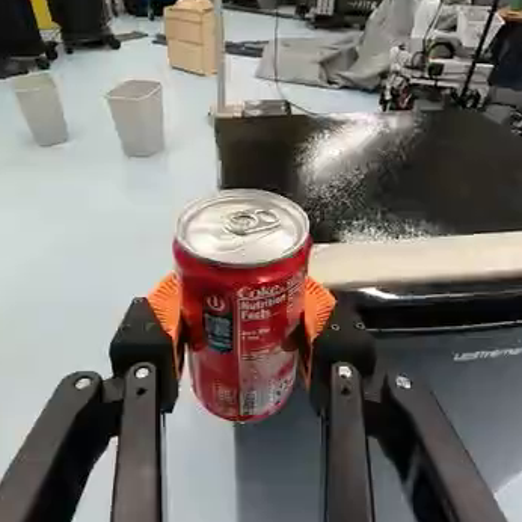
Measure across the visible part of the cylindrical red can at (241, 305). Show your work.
Physical span ≈ 5.2 cm
Edges: (181, 305), (302, 305)
Apparent span = 302 − 181 = 121 px
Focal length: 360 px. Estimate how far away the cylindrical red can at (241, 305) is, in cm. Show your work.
Depth = focal length × physical span / apparent span = 360 × 5.2 / 121 = 15.5 cm
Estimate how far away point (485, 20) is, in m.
2.133
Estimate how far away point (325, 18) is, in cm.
534.2
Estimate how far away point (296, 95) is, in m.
3.089
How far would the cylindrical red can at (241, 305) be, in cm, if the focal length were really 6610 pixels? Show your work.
Depth = focal length × physical span / apparent span = 6610 × 5.2 / 121 = 284.1 cm
